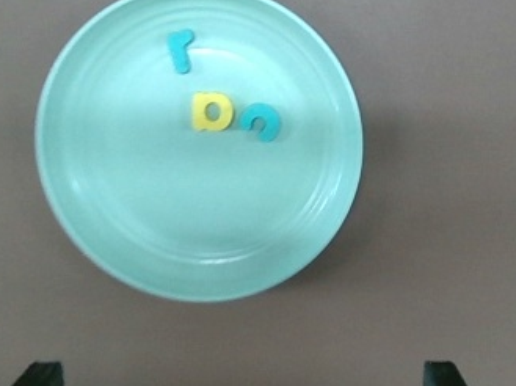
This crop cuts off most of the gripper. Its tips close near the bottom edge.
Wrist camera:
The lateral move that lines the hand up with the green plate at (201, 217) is 0.04 m left.
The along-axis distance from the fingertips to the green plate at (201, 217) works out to 0.23 m.
